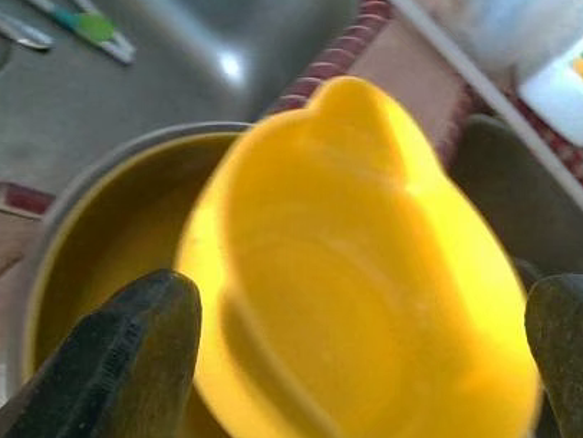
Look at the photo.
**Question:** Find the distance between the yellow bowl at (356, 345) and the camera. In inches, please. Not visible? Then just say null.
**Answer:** 7.7

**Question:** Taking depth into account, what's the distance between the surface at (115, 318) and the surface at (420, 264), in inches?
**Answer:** 5.9

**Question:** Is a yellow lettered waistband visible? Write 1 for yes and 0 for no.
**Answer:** 0

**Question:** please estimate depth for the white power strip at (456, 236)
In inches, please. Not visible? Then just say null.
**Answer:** null

